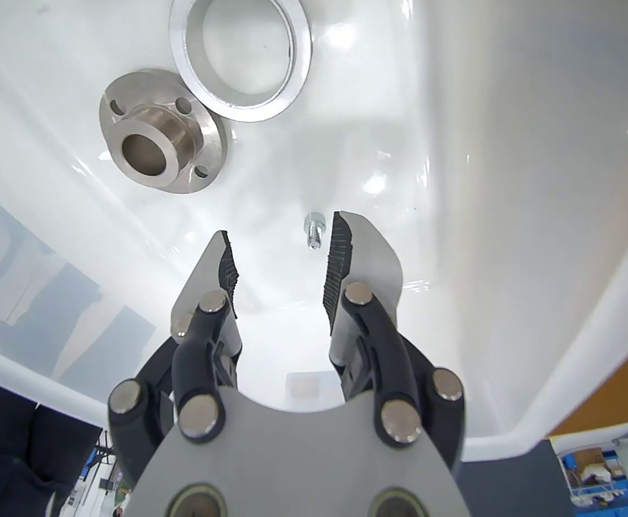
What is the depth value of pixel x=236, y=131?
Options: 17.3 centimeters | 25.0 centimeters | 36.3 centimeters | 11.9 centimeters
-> 11.9 centimeters
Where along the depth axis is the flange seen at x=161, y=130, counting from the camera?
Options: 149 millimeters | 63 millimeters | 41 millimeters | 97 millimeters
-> 97 millimeters
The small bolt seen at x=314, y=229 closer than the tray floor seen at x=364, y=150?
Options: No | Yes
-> No
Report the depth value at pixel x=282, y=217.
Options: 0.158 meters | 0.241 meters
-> 0.158 meters
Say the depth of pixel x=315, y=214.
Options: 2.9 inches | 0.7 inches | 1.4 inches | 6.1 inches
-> 6.1 inches
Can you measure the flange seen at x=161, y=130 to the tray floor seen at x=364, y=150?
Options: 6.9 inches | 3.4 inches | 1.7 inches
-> 3.4 inches
